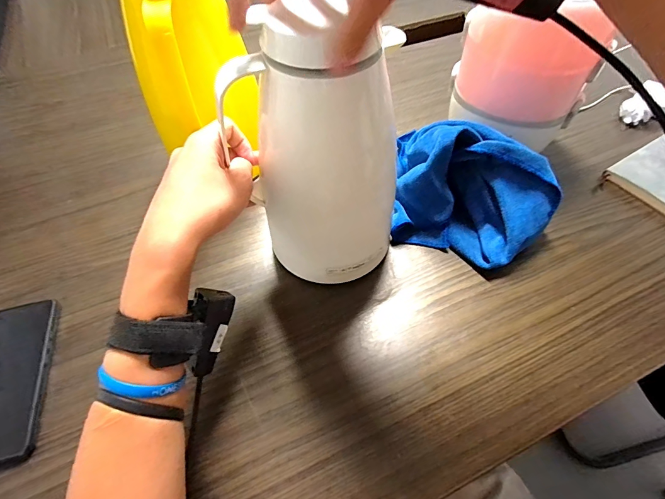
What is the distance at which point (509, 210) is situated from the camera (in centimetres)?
42.2

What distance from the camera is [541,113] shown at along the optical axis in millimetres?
486

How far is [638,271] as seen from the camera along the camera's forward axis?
16.96 inches

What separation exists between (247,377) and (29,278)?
1.024 ft

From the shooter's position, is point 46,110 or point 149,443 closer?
point 149,443

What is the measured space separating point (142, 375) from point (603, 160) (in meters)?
0.671

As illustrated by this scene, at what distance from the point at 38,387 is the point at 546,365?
0.522 meters

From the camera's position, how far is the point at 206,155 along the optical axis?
29.2 centimetres

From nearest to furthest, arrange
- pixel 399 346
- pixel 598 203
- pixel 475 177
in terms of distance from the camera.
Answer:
pixel 399 346 < pixel 475 177 < pixel 598 203

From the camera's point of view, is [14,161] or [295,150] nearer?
[295,150]

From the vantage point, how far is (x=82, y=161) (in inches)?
21.96

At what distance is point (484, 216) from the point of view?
1.465ft

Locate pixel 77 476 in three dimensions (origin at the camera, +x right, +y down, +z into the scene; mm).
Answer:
(-162, 144, 226)

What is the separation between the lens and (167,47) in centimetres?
35.0

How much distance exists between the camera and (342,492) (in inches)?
12.29

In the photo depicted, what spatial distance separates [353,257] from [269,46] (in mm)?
222

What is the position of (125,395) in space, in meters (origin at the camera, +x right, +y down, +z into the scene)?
(-0.138, 0.097, 0.236)

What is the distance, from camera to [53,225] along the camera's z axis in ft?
1.602

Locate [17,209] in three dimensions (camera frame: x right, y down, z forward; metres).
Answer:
(-0.442, -0.056, 0.499)

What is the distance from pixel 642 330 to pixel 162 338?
474 mm

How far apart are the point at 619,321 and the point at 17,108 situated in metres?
0.989

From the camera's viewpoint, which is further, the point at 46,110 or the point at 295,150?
the point at 46,110

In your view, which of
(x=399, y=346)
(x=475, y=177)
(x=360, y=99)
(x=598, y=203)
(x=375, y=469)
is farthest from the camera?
(x=598, y=203)
